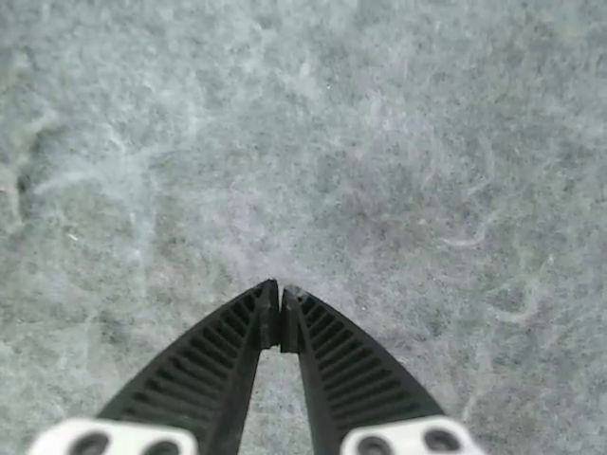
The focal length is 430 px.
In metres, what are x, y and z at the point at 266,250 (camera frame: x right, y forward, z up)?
(-0.018, 0.161, -0.009)

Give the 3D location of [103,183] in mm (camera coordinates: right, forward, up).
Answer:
(-74, 153, 16)

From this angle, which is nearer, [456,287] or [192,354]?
[192,354]

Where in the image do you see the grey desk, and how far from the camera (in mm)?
[427, 142], 158 mm

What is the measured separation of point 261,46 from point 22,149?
3.56 inches

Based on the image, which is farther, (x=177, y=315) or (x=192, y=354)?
(x=177, y=315)

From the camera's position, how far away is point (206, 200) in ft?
0.51

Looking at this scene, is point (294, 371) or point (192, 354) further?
point (294, 371)

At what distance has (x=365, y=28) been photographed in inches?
5.90

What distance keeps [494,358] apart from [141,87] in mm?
169

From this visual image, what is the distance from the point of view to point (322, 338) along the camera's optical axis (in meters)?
0.11

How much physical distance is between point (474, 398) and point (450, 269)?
0.184 feet

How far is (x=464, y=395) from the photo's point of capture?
0.576 feet

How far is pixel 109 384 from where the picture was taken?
0.17 m

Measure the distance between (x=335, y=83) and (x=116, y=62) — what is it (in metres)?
0.07

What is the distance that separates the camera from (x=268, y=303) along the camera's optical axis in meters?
0.12

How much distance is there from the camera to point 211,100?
15.0 centimetres

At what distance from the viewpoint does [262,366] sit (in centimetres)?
16.8
